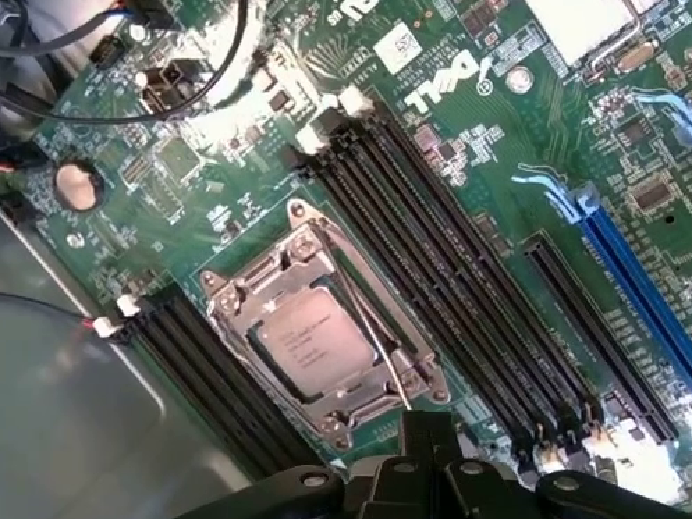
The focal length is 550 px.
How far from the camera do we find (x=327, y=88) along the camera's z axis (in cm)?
19.9

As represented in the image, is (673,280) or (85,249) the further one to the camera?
(85,249)

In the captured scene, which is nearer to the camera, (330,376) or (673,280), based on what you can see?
(673,280)

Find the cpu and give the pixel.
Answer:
(316, 342)

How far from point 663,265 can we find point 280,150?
0.137 m

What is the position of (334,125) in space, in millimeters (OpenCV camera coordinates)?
(-3, -44, 182)

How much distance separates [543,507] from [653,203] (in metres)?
0.120

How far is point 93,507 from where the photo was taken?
0.223 metres

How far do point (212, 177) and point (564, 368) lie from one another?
0.157 m

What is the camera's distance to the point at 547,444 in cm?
20.1

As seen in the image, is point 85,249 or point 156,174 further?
point 85,249

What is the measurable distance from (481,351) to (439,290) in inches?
1.15

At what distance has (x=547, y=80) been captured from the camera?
17.3cm

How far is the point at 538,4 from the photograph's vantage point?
16.2cm

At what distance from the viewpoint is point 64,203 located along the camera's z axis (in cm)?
25.1

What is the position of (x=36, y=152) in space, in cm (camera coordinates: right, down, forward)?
(-13.5, -4.7, 24.9)

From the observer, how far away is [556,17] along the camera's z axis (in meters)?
0.161

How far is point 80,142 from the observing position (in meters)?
0.244

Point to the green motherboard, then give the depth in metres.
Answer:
[398, 134], 0.191 metres
